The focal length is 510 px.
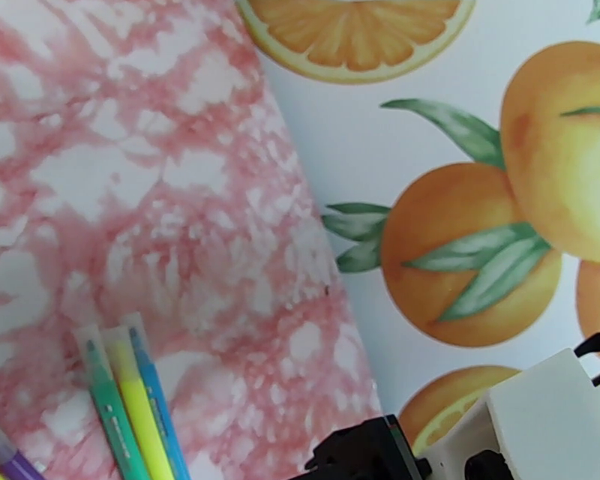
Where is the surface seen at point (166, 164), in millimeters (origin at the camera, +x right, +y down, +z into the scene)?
(-111, -65, 417)

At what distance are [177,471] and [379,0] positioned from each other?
2.110 feet

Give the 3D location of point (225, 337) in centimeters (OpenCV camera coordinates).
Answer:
(-6.2, 8.2, 42.3)

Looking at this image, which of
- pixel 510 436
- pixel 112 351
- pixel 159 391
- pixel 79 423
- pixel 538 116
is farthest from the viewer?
pixel 538 116

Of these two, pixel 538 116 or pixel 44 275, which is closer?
pixel 44 275

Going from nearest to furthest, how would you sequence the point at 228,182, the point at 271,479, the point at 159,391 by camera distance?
the point at 159,391 → the point at 271,479 → the point at 228,182

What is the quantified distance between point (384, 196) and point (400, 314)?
0.572 ft

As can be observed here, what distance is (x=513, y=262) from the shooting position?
26.47 inches

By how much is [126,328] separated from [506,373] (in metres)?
0.598

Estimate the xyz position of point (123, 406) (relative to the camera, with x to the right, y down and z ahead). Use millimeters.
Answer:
(-108, 102, 288)

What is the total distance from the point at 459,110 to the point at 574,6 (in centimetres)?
25.0

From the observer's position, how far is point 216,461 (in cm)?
36.0

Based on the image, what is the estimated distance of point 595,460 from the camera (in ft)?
0.305

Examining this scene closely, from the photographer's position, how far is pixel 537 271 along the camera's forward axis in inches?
26.03

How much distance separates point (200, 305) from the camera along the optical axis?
0.403 m

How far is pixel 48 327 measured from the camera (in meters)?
0.263

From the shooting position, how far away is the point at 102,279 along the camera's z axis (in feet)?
1.032

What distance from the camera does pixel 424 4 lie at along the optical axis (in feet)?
2.100

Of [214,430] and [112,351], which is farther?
[214,430]

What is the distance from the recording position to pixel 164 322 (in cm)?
35.6

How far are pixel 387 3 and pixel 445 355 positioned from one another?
0.520 m

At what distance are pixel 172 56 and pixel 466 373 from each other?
0.593m
